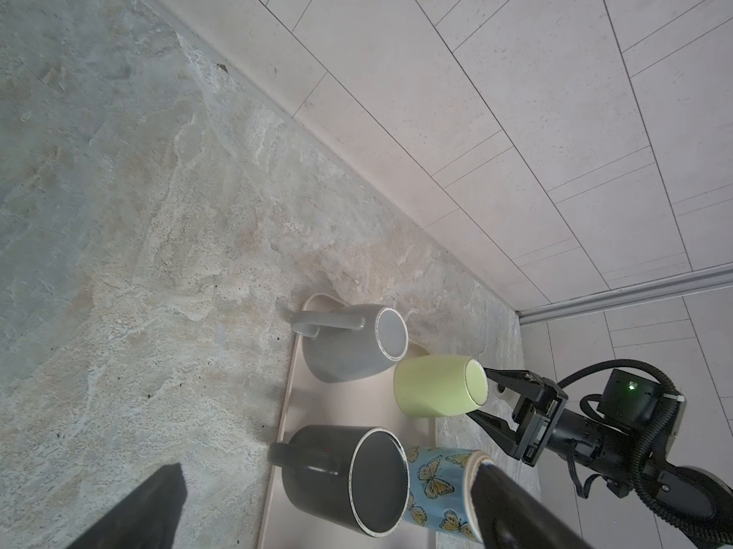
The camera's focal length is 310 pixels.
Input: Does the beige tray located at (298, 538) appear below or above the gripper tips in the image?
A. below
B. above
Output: A.
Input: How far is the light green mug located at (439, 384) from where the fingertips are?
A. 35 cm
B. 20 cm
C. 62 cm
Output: A.
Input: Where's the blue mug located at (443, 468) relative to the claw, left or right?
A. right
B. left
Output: A.
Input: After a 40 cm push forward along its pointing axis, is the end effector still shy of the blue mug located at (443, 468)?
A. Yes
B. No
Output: B.
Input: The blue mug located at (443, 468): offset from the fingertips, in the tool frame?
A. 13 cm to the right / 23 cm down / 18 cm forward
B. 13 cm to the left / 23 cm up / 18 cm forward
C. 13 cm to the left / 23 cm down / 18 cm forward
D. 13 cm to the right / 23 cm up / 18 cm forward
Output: A.
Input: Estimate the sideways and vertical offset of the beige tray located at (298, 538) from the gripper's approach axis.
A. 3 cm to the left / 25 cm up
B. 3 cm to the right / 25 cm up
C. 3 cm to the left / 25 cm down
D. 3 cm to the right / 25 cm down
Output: C.
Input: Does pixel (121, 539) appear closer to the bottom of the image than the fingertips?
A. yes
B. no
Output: A.
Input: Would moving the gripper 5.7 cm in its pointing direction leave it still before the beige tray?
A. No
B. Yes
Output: B.
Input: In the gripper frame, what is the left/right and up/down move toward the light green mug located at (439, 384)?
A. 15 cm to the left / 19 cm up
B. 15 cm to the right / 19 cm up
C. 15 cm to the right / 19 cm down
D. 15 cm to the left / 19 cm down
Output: C.
